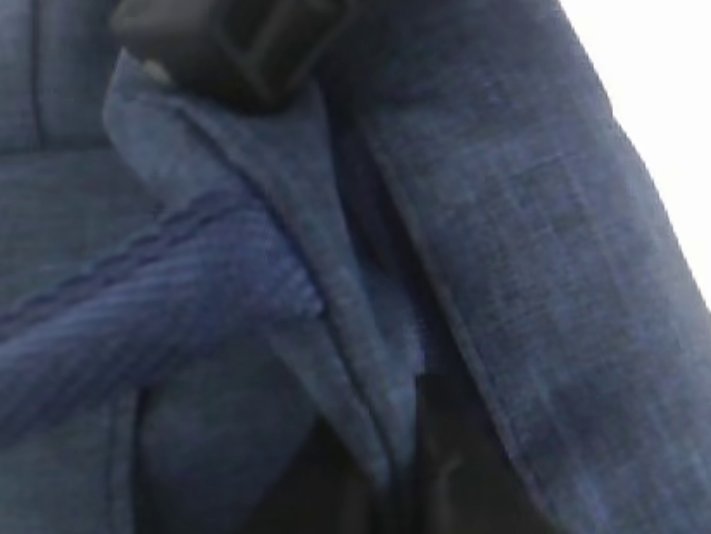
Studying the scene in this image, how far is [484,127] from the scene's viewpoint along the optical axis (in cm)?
11.0

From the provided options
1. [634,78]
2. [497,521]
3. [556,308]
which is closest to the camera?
[497,521]

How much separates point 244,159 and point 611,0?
0.314 metres

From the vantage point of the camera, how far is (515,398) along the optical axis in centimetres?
11.2

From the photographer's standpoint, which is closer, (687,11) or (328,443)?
(328,443)

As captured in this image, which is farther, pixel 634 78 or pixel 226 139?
pixel 634 78

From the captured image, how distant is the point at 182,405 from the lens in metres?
0.108

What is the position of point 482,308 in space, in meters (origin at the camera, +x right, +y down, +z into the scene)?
(0.017, 0.005, 0.111)

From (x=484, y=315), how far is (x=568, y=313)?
0.012 metres

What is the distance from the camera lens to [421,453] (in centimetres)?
9.5

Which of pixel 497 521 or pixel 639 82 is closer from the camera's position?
pixel 497 521

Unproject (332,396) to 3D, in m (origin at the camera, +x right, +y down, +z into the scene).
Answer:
(-0.003, 0.015, 0.097)

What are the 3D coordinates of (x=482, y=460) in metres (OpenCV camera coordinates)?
(0.014, 0.021, 0.093)

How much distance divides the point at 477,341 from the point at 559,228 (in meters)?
0.019

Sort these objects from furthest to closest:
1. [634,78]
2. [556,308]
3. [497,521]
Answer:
1. [634,78]
2. [556,308]
3. [497,521]

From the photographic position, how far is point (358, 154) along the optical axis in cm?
11.1

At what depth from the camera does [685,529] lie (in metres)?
0.114

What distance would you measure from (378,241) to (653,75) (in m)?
0.300

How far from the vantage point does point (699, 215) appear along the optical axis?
0.375m

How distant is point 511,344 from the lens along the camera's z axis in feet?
0.367

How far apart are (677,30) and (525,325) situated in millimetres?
316

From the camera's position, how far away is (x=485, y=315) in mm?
111

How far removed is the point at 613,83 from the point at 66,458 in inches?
12.17
